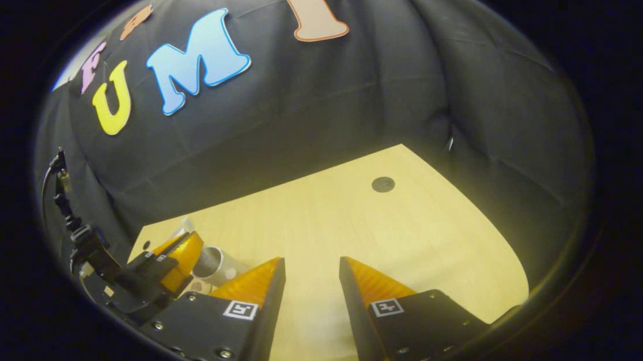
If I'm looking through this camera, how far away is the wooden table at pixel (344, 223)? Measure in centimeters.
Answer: The wooden table at pixel (344, 223) sits about 33.0 centimeters away.
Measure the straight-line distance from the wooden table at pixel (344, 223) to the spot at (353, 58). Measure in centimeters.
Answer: Close to 45.2 centimeters.
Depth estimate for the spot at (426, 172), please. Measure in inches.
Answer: Its depth is about 15.6 inches.
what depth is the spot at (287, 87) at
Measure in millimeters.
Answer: 413 millimeters from the camera.
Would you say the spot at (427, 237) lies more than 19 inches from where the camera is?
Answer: nope
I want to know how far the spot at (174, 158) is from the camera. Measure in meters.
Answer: Close to 0.469 meters.
